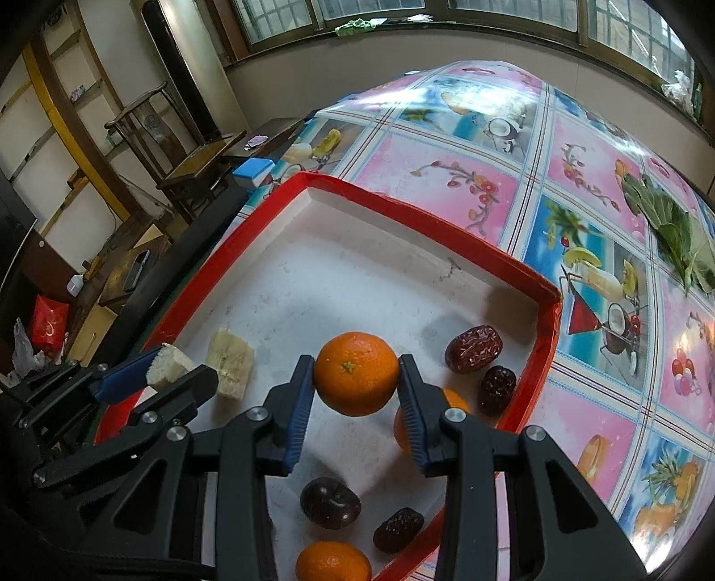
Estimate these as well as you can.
Depth comparison of the orange at column 356, row 373 and the red-rimmed white tray at column 444, row 227: the farther is the red-rimmed white tray.
By my estimate, the dark plum at column 329, row 503 is 0.094 meters from the camera.
The orange at column 356, row 373 is approximately 0.033 meters in width.
